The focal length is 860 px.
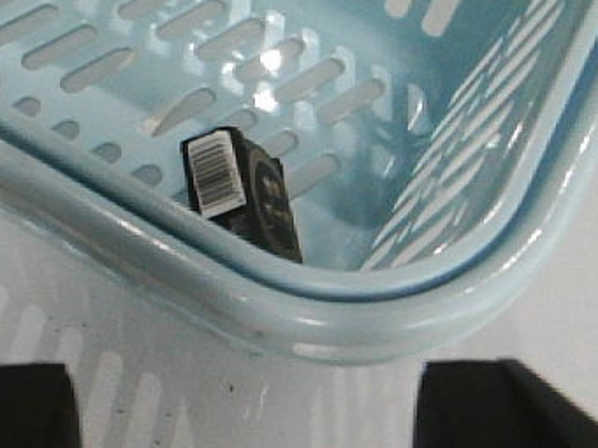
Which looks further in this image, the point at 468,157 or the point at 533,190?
the point at 468,157

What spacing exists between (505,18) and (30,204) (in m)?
0.225

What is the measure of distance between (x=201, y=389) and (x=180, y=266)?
18.8cm

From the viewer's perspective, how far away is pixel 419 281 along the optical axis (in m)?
0.186

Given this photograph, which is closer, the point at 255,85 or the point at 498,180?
the point at 498,180

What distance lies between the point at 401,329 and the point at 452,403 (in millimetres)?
78

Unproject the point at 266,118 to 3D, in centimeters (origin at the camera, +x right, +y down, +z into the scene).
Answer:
(-1.5, -4.9, 39.8)

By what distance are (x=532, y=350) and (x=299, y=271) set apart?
22.9 centimetres

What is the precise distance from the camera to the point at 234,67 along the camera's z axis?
1.334 feet

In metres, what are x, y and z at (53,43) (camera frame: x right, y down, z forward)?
(-0.115, -0.085, 0.398)

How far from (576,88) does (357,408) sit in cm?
19.1

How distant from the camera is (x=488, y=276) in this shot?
0.620 ft

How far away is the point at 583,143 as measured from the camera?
0.206 m

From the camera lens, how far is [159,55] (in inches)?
15.87

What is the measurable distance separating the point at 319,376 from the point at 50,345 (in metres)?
0.113

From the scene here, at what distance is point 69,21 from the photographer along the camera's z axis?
0.403 meters

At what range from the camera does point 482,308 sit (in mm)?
187

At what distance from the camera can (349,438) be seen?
1.181 ft

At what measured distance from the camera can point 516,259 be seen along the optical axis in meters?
0.192

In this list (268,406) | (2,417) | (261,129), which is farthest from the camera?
(261,129)

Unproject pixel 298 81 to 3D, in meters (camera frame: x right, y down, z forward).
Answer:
(0.000, -0.067, 0.409)

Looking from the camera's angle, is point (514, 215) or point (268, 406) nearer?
point (514, 215)

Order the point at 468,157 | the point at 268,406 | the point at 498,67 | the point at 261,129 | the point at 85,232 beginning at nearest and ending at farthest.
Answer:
the point at 85,232, the point at 468,157, the point at 498,67, the point at 268,406, the point at 261,129
